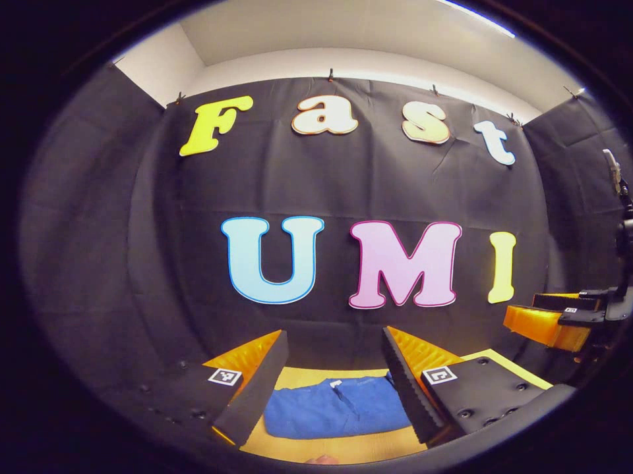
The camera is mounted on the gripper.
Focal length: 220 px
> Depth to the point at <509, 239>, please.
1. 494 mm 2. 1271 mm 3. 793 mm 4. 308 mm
1
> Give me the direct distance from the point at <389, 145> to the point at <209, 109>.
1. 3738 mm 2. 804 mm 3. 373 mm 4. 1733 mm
2
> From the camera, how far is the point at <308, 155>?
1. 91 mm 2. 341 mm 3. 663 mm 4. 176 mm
3
